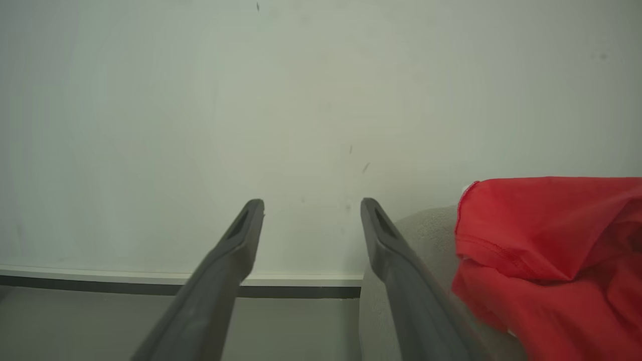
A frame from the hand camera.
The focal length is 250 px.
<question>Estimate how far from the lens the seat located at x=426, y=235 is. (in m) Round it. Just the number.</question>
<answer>0.29</answer>
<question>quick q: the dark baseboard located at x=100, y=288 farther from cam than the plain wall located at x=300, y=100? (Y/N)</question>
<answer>Y</answer>
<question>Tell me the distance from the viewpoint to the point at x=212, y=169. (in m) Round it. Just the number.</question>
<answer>0.45</answer>
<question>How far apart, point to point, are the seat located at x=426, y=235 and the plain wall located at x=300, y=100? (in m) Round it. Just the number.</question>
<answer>0.28</answer>
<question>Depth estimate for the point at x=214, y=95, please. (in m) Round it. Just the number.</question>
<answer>0.39</answer>
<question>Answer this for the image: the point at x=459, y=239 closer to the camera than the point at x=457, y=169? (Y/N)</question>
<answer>Y</answer>
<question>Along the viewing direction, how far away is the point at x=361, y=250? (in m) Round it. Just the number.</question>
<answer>0.52</answer>
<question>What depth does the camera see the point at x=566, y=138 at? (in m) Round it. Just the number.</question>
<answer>0.41</answer>
